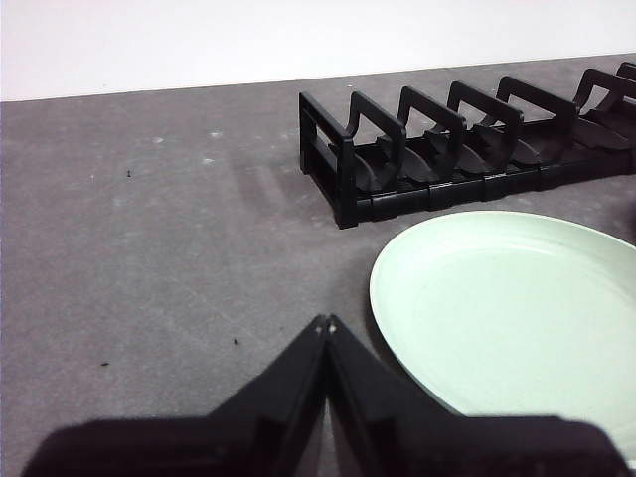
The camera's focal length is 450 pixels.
Query: So how far away from us is the green plate at x=517, y=319 in this picture, in inches? Return JSON.
Result: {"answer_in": 11.0}
Query: i need the depth for the spot at pixel x=270, y=452
Give it in inches. Return JSON.
Result: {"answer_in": 2.5}
Query: What's the distance to the spot at pixel x=120, y=343 from the camera position, in inches? Return JSON.
Result: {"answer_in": 10.4}
